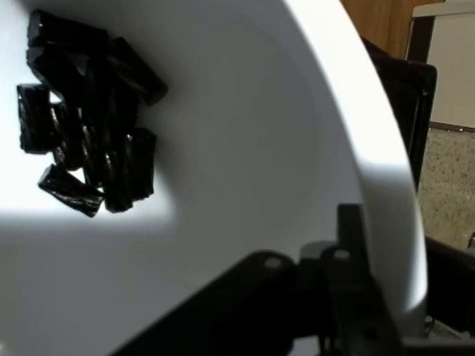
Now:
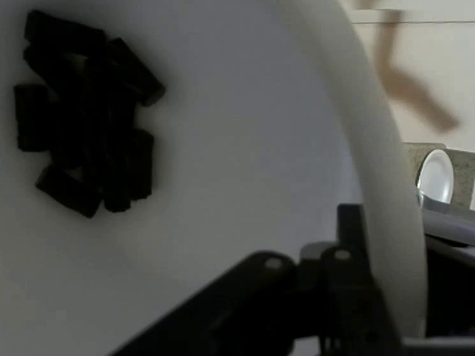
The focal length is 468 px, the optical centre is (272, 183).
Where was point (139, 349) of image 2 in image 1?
on the gripper
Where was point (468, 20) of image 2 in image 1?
out of view
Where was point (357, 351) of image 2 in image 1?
on the gripper
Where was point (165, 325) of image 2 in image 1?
on the gripper
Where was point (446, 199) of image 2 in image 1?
out of view
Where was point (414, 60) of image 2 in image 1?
out of view
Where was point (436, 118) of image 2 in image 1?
out of view
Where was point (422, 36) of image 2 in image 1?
out of view
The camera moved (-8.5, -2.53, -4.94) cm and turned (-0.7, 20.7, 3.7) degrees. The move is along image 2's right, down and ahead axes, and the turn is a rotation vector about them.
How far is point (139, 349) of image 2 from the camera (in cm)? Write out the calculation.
In image 1: it moves with the camera, so can't triangulate
Depth by eye ≈ 9.1 cm
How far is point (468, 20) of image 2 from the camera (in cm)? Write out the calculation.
In image 1: out of view, so can't triangulate
Depth by eye ≈ 149.7 cm
